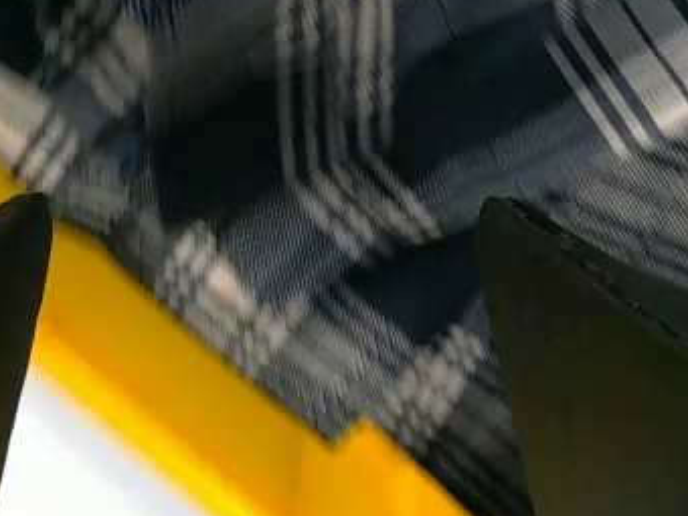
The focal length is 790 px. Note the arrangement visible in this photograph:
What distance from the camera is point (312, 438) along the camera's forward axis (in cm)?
24.7

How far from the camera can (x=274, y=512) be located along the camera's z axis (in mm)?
221

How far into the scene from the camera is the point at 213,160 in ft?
0.67

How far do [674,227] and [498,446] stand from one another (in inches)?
3.18

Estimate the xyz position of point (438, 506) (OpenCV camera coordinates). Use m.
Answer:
(0.028, 0.074, 0.256)

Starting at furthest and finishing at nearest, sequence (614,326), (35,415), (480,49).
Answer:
(35,415) > (480,49) > (614,326)

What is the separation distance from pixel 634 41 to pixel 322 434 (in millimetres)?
140

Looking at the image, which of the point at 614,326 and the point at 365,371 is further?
the point at 365,371

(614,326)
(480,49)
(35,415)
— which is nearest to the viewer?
(614,326)

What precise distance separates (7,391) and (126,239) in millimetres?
100

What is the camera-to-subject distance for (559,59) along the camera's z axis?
19.6 centimetres

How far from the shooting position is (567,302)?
117mm

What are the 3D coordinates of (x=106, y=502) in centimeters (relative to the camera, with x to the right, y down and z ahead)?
(-8.9, 9.1, 30.2)

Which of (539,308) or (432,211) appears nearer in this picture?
(539,308)

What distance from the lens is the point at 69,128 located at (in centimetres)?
20.0

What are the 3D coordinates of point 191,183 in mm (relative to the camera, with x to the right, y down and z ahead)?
(-40, -21, 207)

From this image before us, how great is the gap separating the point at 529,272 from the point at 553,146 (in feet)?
0.28

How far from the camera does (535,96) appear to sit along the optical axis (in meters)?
0.20

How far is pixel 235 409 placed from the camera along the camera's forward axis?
23.1cm

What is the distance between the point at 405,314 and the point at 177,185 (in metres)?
0.07

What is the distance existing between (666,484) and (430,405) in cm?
14.9

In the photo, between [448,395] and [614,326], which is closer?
[614,326]

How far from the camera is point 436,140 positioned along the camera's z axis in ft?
0.67
